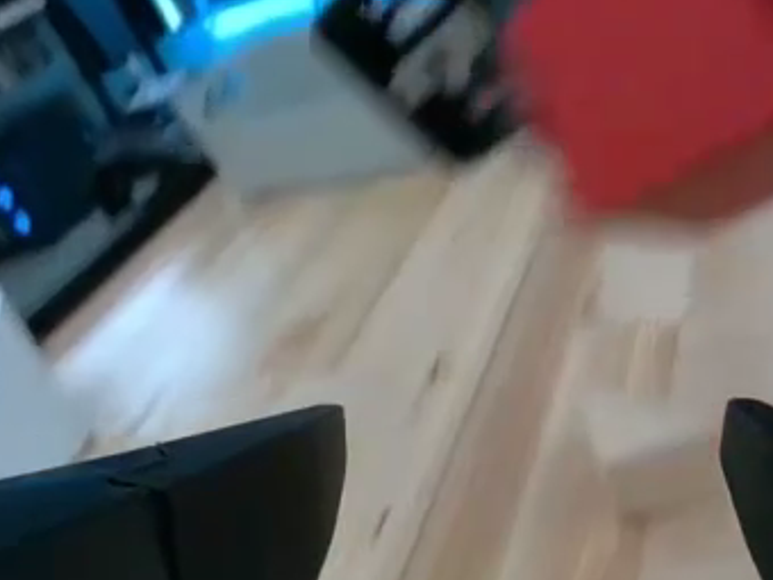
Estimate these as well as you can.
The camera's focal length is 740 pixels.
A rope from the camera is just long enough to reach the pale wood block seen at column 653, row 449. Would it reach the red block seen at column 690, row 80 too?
yes
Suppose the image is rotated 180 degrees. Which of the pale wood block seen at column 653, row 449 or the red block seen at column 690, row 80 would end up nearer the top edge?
the pale wood block
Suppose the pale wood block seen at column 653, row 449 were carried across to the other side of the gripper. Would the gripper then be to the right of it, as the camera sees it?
yes
